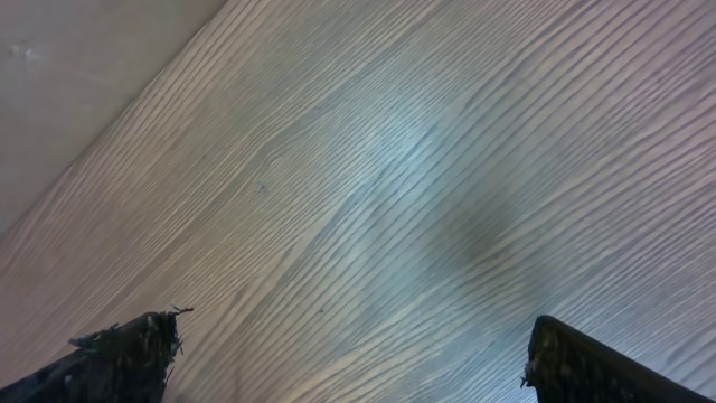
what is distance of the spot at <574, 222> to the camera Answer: 32.4 centimetres.
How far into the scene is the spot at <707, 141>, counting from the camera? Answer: 30.1 centimetres.
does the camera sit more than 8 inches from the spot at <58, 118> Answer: Yes.
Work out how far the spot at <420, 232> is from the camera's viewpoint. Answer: 35.3 centimetres.
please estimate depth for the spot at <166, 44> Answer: 39.5 centimetres.
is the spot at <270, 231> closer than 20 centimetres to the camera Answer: No.
